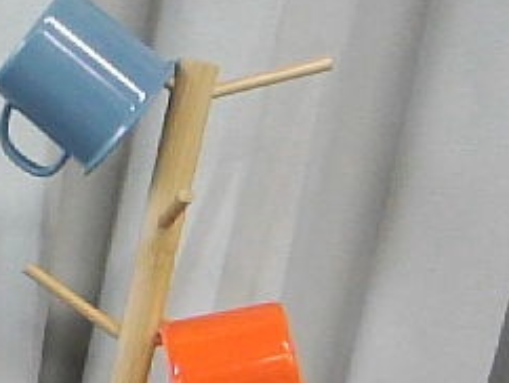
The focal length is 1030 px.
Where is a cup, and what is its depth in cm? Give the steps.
Location: (78, 76)
Endpoints: (14, 50), (122, 136)
Size in the image = √((122 - 14)² + (136 - 50)²) = 138 px
Real size ≈ 6.7 cm
Distance = focal length × real size / size in the image = 1030 × 6.7 / 138 = 50.0 cm
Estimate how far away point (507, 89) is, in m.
0.642
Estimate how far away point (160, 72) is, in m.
0.500
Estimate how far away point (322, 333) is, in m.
0.732
